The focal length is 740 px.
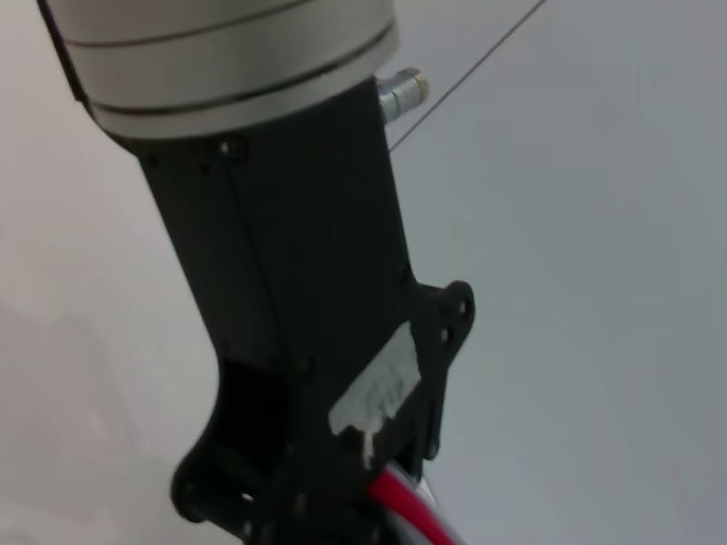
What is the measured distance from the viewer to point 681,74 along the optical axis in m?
0.34

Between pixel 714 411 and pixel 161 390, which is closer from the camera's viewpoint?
pixel 161 390

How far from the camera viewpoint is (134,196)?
9.83 inches

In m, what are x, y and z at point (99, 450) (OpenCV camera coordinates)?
(-0.077, 0.052, 0.216)

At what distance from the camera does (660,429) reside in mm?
359

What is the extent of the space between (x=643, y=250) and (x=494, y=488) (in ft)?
0.48

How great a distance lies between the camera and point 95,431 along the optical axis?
8.53 inches

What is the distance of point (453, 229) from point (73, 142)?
0.21m

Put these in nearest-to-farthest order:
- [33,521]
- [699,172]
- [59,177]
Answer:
[33,521] → [59,177] → [699,172]

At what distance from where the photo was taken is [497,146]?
37.5 cm

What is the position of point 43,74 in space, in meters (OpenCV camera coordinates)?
(-0.102, -0.063, 0.238)

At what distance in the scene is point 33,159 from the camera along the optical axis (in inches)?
9.00

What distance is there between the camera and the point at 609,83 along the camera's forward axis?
0.35m

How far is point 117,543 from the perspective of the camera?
0.701 ft

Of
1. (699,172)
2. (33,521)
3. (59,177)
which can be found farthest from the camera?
(699,172)

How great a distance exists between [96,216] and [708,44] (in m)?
0.27

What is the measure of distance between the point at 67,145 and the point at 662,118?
0.844ft

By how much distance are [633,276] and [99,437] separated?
254mm

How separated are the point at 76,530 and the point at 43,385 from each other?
0.04 meters

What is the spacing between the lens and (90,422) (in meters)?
0.22

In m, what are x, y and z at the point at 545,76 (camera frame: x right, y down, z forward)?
(0.088, -0.095, 0.359)

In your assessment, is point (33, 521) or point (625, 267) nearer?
point (33, 521)

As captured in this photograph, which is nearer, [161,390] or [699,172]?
[161,390]
